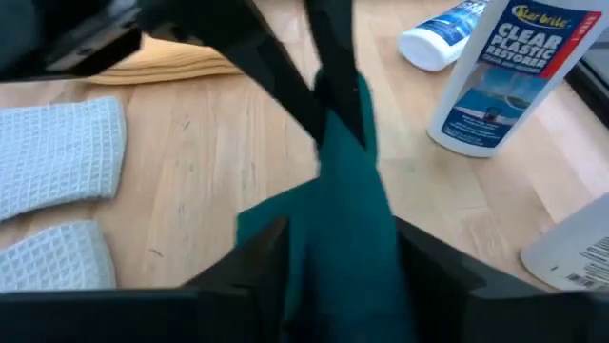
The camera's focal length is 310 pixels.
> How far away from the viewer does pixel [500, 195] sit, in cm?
26.7 centimeters
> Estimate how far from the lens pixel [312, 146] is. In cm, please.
29.4 centimeters
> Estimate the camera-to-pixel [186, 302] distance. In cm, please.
3.5 centimeters
